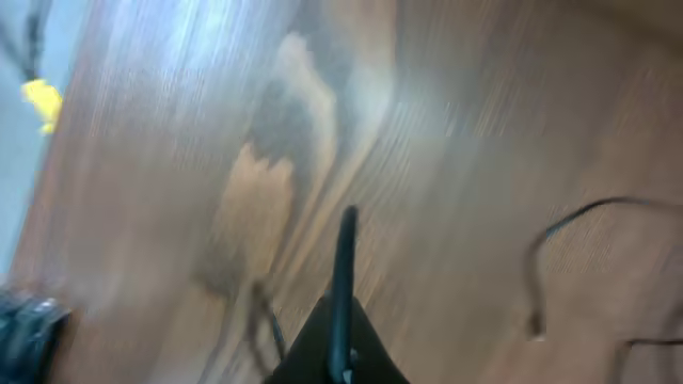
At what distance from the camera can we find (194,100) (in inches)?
10.96

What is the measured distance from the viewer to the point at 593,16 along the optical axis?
284 mm

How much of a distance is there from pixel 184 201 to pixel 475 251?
251 millimetres

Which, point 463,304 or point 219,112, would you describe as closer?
point 219,112

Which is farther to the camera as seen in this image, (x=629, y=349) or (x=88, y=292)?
(x=629, y=349)

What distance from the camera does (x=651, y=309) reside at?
31.4 centimetres

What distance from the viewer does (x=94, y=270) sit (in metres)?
0.289

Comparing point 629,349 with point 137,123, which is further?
point 629,349

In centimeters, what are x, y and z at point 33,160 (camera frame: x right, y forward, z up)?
(-25.1, 27.9, 2.6)

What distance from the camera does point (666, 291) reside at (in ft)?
1.025

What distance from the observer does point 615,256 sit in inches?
12.07

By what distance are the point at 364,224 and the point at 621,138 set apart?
234 millimetres

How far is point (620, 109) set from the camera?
29.3cm

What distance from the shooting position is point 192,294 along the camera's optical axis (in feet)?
0.966

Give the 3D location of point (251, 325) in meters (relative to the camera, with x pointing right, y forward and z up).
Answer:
(-0.079, 0.299, -0.116)

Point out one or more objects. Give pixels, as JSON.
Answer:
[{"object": "thin dark cable", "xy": [346, 256]}]

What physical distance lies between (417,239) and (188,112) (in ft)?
0.712

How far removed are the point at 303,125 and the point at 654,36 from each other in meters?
0.303
